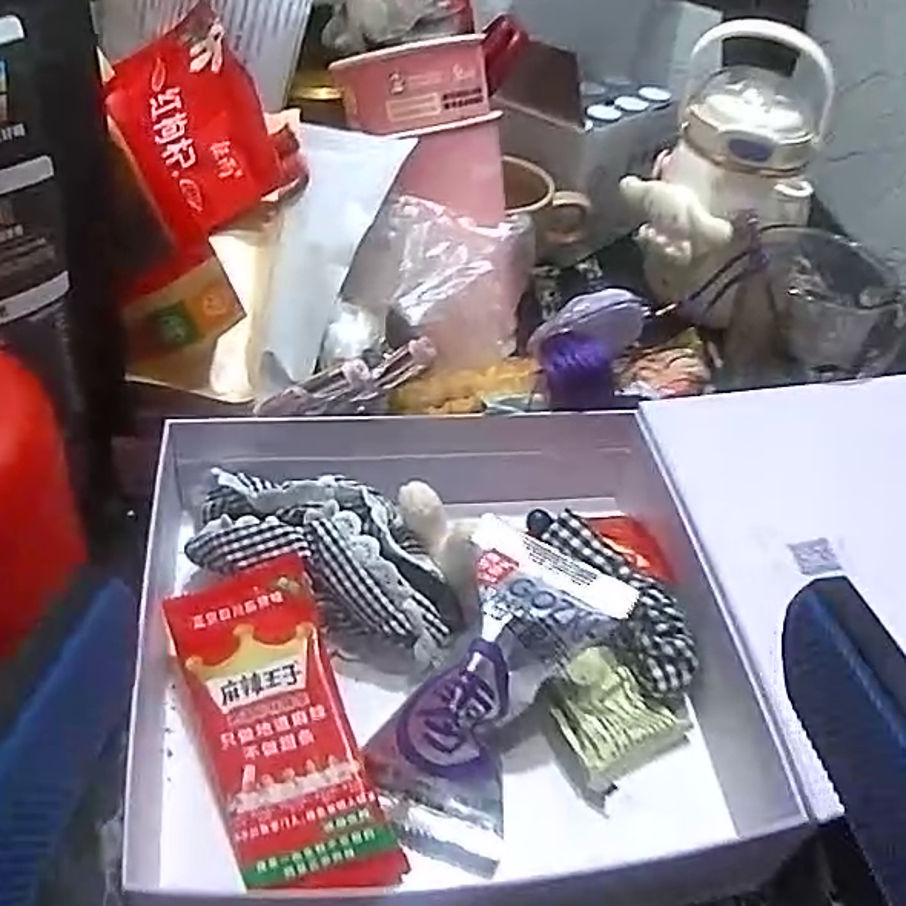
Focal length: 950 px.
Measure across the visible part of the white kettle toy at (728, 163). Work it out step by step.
Actual span ≈ 9.2 cm
Endpoints: (678, 137), (810, 206)
Apparent span = √((810 - 678)² + (206 - 137)²) = 149 px
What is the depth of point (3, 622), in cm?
26.2
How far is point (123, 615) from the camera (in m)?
0.110
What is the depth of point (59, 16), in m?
0.319
